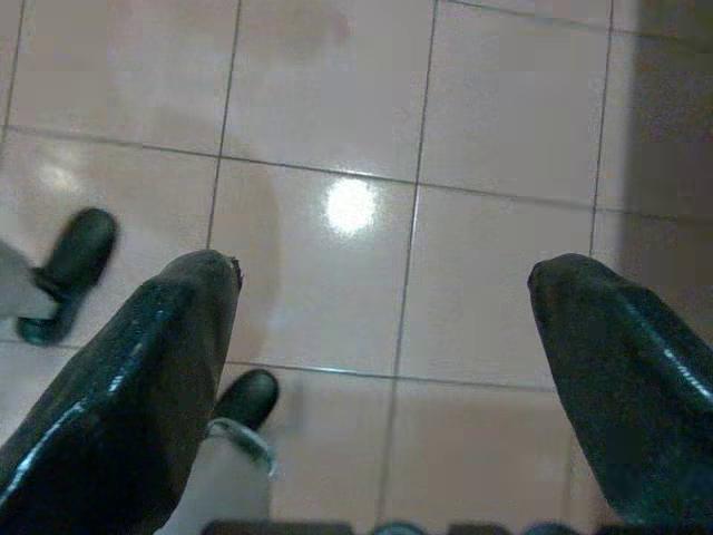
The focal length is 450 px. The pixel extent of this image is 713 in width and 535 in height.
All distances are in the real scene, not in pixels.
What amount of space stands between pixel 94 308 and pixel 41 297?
0.206ft

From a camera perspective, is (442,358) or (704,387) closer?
(704,387)

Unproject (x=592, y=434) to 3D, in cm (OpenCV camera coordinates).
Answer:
(4.1, 2.9, 7.7)

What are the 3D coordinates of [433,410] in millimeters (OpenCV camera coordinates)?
(116, 215, 663)

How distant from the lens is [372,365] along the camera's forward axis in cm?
65.0

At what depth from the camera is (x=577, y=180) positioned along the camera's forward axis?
698mm

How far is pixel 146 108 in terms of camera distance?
64.2cm

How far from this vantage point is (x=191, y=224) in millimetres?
650

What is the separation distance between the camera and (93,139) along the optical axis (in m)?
0.63

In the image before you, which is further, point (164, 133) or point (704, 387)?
point (164, 133)

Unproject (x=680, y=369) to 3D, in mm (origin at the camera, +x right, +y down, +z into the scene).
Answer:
(44, 14, 61)

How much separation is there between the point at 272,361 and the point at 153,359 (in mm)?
598

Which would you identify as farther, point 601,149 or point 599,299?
point 601,149

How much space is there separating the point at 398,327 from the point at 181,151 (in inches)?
16.03

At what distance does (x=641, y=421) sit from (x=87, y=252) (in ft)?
2.29

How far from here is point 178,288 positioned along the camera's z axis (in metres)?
0.07

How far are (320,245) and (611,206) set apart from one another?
46.5cm

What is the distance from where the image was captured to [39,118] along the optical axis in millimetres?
627

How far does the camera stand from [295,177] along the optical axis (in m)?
0.66

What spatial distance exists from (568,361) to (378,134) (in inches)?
24.63

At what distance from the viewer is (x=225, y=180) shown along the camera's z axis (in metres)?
0.65
